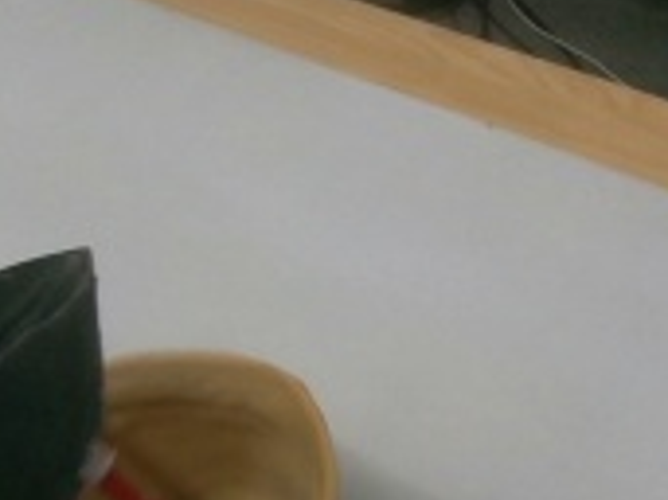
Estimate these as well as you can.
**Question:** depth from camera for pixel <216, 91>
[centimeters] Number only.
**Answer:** 41.8

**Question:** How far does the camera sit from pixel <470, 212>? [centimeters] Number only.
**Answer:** 35.1

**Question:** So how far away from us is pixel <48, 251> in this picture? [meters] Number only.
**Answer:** 0.341

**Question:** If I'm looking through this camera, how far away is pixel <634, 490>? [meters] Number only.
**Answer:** 0.256

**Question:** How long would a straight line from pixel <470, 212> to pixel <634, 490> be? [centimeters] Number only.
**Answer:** 13.5

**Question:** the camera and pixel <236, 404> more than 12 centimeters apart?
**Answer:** Yes.

